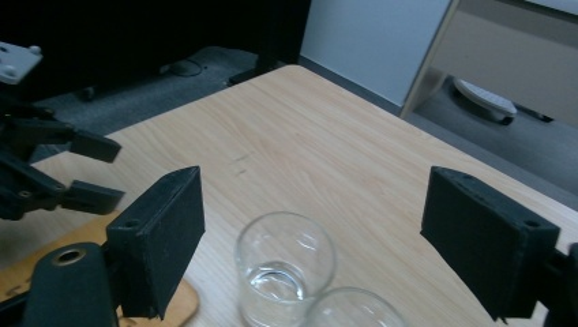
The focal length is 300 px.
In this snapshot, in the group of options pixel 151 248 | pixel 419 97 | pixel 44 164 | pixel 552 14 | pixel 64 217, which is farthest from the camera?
pixel 419 97

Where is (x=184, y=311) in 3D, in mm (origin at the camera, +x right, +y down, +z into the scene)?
(-85, 122, 243)

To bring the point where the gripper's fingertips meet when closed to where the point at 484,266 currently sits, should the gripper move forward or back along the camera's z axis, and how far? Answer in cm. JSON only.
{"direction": "back", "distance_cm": 4.1}

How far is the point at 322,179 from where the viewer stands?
0.393 m

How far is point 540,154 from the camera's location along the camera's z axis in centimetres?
157.0

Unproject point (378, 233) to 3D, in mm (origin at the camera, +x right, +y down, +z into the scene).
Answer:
(104, 81, 341)

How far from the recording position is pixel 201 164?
382mm

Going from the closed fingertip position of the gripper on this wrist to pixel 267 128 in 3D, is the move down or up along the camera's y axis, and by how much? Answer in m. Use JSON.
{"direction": "up", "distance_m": 0.059}

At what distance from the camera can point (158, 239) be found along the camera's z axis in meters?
0.065

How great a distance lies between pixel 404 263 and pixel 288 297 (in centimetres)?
13.5

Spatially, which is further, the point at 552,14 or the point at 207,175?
the point at 552,14

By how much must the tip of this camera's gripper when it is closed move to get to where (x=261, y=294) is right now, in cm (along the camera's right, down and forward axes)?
(-2.7, 8.1, 8.3)

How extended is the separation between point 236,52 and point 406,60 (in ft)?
3.473

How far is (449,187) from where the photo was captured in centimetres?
8.2

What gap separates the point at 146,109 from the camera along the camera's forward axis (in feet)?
4.559

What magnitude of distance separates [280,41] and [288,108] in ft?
3.843

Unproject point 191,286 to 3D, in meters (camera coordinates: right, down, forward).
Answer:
(-0.085, 0.109, 0.259)

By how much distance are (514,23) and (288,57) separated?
0.992m

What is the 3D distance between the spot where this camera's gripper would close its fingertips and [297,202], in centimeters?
25.0

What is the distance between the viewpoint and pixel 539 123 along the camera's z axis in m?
1.802

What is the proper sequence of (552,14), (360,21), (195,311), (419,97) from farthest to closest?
(419,97), (360,21), (552,14), (195,311)

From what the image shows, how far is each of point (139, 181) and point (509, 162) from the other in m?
1.714

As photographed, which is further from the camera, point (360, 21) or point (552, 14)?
point (360, 21)

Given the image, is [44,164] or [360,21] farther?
[360,21]

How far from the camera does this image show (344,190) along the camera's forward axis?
38.5cm

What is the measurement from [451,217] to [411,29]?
1548 mm

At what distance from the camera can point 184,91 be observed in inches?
60.48
